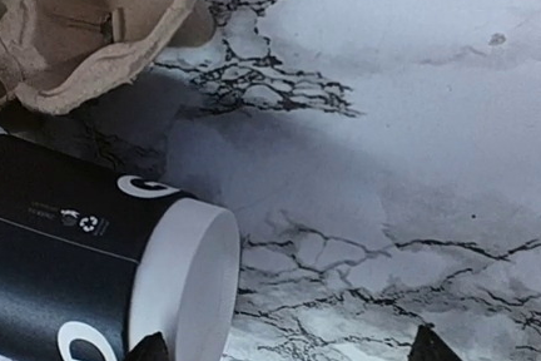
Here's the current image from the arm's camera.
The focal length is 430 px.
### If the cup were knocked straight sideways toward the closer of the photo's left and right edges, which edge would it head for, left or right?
left

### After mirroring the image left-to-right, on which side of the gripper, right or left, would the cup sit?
right

